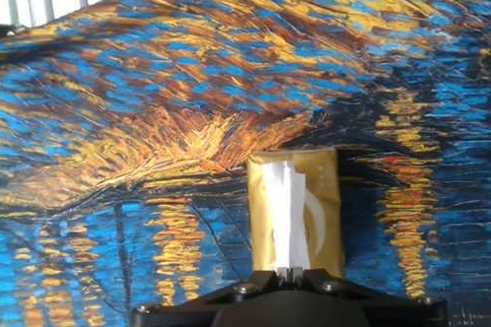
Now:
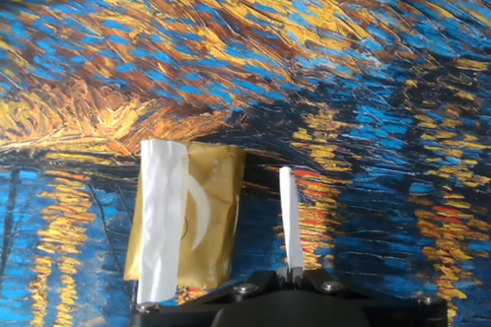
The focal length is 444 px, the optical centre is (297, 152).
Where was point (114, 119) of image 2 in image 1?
[202, 139]
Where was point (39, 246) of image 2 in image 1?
[158, 270]
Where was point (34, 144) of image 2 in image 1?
[129, 177]
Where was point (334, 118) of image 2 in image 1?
[414, 100]
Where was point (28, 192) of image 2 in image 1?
[134, 223]
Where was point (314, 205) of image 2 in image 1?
[408, 187]
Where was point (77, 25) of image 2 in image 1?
[142, 52]
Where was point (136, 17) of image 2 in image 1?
[199, 34]
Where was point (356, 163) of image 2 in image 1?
[443, 141]
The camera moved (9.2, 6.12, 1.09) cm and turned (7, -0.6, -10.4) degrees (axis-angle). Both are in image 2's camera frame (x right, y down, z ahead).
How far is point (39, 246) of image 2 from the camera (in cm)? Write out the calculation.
Same point in image 1: (158, 270)
Lens distortion: small
Corrected for the turn = (158, 270) rotated by (-7, 0.6, 10.4) degrees = (133, 301)
Parallax in x = 133 - 39 = 94 px
Pixels from centre = 133 - 297 = -164 px
Depth = (focal length × move right - pixels from centre × move ahead) / parallax = (444 × 9.2 - (-164) × 1.09) / 94 = (4084.8 - (-178.76)) / 94 = 4263.56 / 94 = 45.4 cm
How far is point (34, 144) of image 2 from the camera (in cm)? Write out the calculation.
Same point in image 1: (129, 177)
Lens distortion: small
Corrected for the turn = (129, 177) rotated by (-7, 0.6, 10.4) degrees = (126, 201)
Parallax in x = 126 - 34 = 92 px
Pixels from centre = 126 - 297 = -171 px
Depth = (focal length × move right - pixels from centre × move ahead) / parallax = (444 × 9.2 - (-171) × 1.09) / 92 = (4084.8 - (-186.39)) / 92 = 4271.19 / 92 = 46.4 cm
